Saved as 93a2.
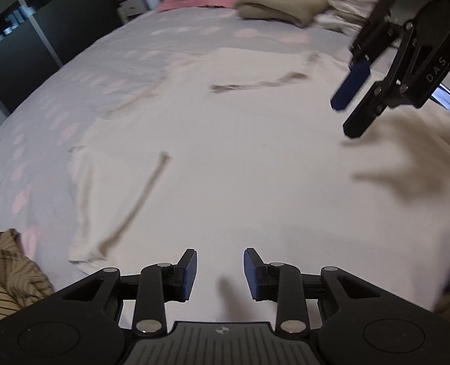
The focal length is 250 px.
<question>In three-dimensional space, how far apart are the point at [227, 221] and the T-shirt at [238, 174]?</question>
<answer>2.3in</answer>
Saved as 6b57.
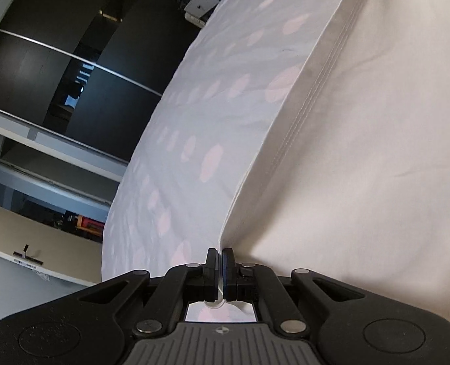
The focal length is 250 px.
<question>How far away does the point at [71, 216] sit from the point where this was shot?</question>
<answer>127.7in</answer>
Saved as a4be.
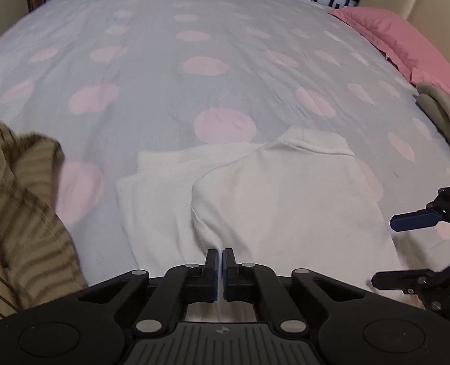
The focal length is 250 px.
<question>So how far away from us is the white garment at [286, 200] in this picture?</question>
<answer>8.6in</answer>
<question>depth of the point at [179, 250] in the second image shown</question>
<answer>14.8in</answer>
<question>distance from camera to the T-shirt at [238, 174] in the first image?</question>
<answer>10.7in</answer>
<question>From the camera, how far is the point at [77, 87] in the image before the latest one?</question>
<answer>69.7in</answer>
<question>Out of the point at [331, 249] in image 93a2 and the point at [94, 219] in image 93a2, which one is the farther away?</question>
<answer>the point at [94, 219] in image 93a2</answer>
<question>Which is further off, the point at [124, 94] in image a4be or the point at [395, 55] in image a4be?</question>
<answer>the point at [395, 55] in image a4be</answer>
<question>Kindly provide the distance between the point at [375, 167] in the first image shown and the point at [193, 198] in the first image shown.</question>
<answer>8.0in</answer>
